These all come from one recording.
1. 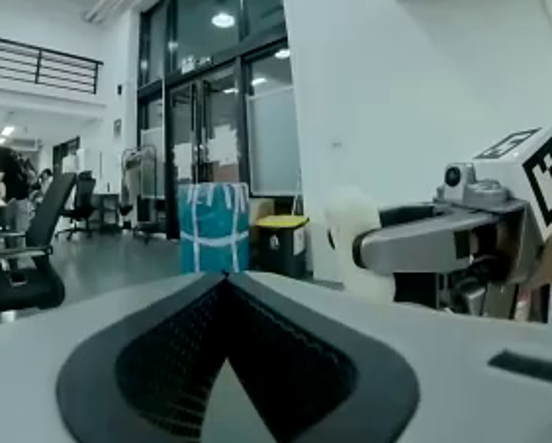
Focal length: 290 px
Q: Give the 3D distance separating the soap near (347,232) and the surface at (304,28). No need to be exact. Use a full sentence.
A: The real-world distance between the soap near (347,232) and the surface at (304,28) is approximately 10 feet.
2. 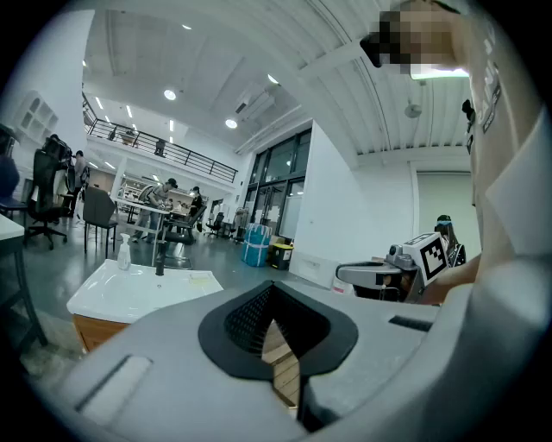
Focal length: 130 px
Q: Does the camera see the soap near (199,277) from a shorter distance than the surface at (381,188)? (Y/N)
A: Y
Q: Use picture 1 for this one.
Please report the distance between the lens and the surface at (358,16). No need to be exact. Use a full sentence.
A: The distance from the camera to the surface at (358,16) is 8 feet.
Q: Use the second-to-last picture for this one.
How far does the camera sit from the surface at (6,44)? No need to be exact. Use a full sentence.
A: The estimated depth of the surface at (6,44) from the camera is 11 feet.
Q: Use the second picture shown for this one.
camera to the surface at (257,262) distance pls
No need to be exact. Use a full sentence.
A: The surface at (257,262) appears at a camera distance of 9 feet.
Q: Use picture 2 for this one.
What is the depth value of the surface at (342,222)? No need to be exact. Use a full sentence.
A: Along the camera's viewing axis, the surface at (342,222) is 8 feet out.
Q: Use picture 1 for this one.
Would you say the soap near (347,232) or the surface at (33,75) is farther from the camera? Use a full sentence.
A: Measured from the camera, the farther of the soap near (347,232) and the surface at (33,75) is the surface at (33,75).
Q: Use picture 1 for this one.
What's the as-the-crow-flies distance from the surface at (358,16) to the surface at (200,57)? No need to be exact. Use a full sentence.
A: distance from the surface at (358,16) to the surface at (200,57) is roughly 9 feet
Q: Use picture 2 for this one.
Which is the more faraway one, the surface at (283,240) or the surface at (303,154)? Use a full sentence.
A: Between the surface at (283,240) and the surface at (303,154), the object deeper in the scene is the surface at (303,154).
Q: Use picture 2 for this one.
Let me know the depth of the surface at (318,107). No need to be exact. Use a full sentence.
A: In camera coordinates, the surface at (318,107) has a depth of 4 feet.
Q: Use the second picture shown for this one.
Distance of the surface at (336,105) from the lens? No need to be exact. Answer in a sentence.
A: The distance between the camera and the surface at (336,105) comes out to 5 feet.
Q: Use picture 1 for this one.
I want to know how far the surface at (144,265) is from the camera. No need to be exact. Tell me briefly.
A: The surface at (144,265) sits 11 feet from the camera.
